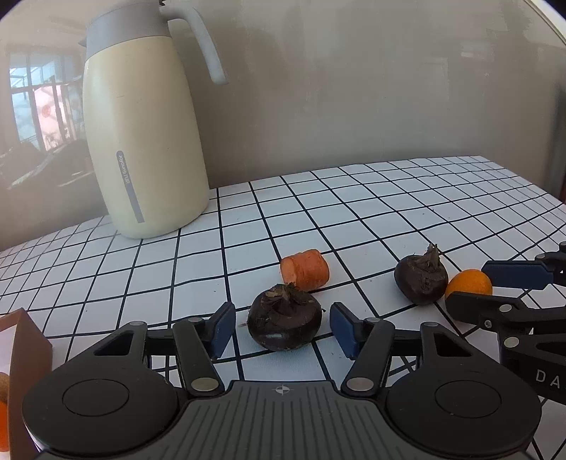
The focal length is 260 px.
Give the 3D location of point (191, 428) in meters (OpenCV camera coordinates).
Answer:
(-0.020, 0.039, 0.044)

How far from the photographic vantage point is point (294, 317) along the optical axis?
0.15 m

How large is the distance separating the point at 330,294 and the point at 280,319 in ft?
0.19

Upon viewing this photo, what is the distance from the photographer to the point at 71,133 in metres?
0.29

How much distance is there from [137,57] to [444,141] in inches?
21.50

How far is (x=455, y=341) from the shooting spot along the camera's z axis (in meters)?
0.07

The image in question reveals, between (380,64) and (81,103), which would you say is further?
(380,64)

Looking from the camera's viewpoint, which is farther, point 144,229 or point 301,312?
point 144,229

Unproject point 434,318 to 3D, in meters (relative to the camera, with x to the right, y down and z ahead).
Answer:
(0.106, 0.051, 0.158)

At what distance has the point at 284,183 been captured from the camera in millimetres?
361

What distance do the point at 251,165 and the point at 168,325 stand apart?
0.29 metres

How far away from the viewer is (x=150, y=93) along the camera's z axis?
20.2 cm

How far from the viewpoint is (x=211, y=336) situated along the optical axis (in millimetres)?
98

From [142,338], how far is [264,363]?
86mm

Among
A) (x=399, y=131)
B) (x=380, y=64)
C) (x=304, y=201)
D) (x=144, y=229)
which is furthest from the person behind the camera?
(x=399, y=131)

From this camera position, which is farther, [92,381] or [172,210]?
[172,210]

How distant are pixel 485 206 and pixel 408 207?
0.13m

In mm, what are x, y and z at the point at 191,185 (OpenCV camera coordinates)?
(-102, -66, 276)

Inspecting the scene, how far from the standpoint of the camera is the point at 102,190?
9.76 inches

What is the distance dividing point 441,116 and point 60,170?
705 mm

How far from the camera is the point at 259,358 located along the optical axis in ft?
0.49

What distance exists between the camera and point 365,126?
1.317 ft

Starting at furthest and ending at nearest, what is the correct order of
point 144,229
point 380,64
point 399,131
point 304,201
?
point 399,131 > point 380,64 > point 304,201 > point 144,229
